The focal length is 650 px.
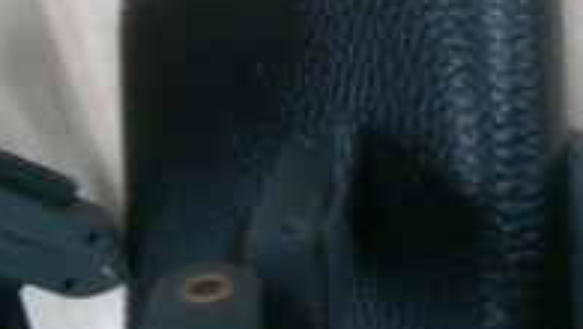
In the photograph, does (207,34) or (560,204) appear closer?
(560,204)

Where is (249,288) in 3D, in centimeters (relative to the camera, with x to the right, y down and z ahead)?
(-0.4, 1.3, 6.8)

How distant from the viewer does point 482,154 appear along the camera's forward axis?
79 mm

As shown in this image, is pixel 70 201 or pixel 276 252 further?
pixel 70 201

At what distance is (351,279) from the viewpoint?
9.5 centimetres

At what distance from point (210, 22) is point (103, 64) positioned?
7.6cm

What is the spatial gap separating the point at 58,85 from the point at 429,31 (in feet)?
0.472

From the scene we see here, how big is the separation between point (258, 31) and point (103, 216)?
0.247ft

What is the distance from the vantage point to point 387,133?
0.292 feet

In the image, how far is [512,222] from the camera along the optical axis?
77 mm

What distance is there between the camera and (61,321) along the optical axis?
195 millimetres

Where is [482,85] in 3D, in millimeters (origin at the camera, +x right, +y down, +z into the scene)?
(24, -10, 78)

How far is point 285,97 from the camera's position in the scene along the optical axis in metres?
0.103

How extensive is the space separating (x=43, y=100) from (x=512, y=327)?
16.4cm

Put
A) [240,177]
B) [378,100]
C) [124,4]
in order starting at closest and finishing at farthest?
[378,100], [240,177], [124,4]

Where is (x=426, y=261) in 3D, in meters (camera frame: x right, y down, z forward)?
(0.018, 0.013, 0.085)

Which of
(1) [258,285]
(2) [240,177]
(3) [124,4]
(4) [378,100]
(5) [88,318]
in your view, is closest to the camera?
(1) [258,285]

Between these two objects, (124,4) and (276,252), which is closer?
(276,252)

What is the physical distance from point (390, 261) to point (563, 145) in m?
0.028

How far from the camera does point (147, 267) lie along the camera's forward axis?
0.510 ft

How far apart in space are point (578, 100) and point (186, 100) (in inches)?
2.93

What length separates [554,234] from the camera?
7.7cm

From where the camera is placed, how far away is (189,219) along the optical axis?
133 millimetres
